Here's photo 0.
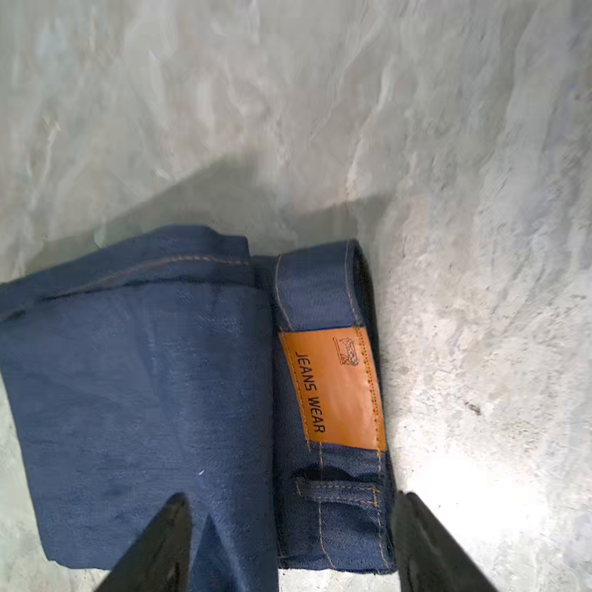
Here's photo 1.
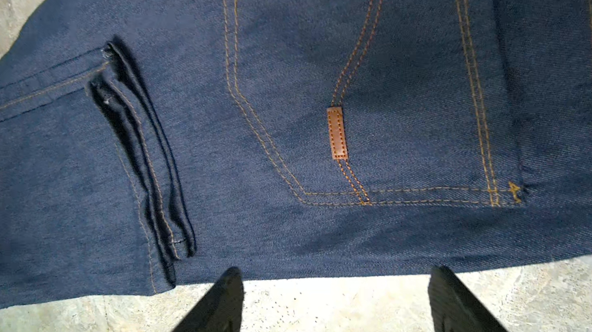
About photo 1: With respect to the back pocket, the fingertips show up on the left side of the frame.
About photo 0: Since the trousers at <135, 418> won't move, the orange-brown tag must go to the left in the image to meet it.
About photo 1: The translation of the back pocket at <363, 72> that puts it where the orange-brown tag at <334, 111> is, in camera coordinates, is 2 cm left, 2 cm down and 1 cm forward.
